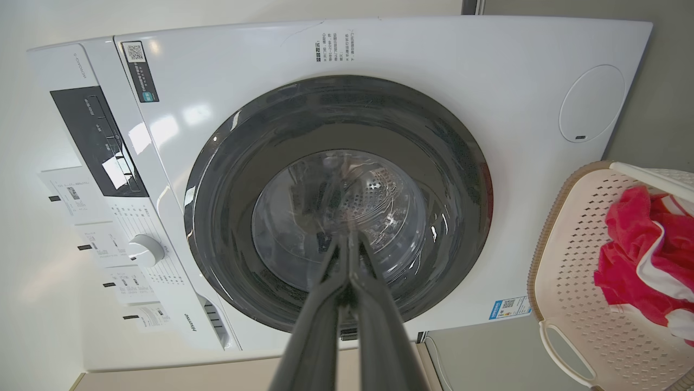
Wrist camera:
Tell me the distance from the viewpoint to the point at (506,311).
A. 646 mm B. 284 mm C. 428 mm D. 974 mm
A
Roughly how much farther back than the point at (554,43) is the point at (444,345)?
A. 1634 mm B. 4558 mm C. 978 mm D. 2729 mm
C
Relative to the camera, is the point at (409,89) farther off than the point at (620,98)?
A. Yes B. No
B
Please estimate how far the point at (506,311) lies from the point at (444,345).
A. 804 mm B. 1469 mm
A
